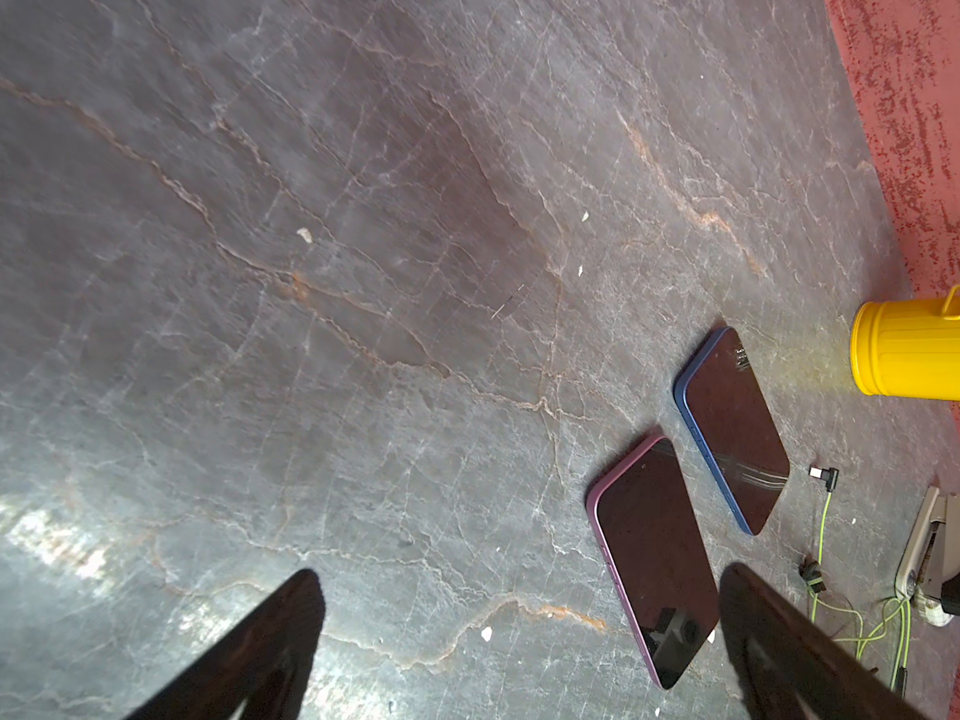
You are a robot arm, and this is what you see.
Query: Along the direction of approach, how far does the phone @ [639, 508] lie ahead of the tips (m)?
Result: 0.114 meters
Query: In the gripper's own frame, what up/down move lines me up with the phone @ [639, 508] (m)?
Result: down by 0.095 meters
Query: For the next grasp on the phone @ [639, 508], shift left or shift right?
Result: right
